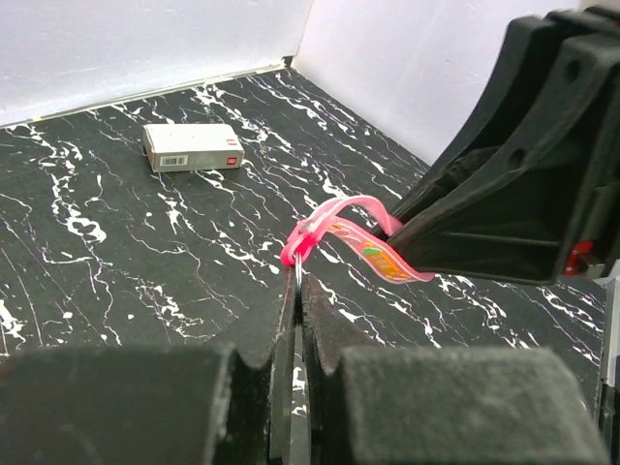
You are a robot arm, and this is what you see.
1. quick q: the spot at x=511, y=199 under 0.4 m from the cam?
yes
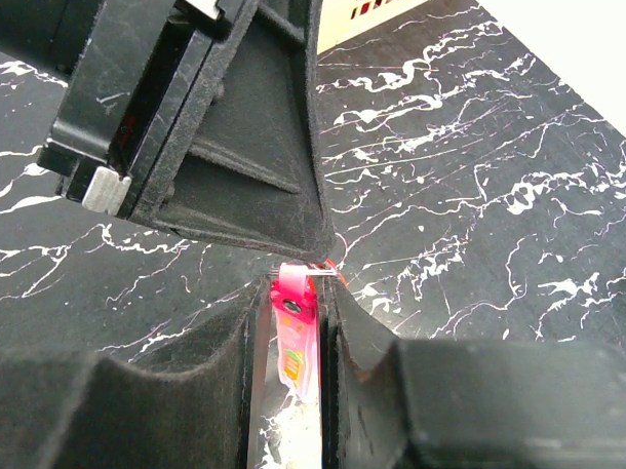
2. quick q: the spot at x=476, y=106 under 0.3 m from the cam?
no
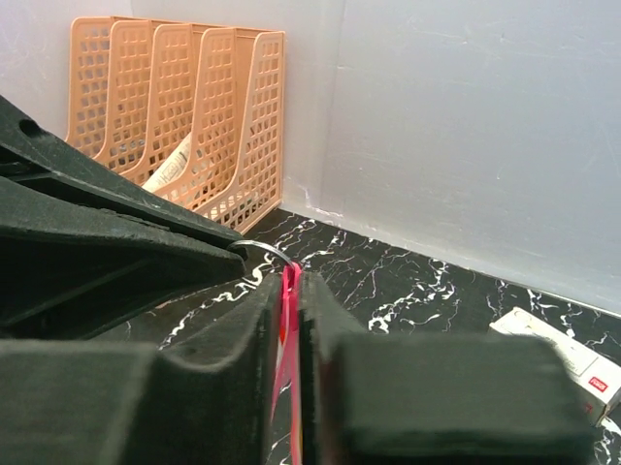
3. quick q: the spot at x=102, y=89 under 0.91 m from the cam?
yes
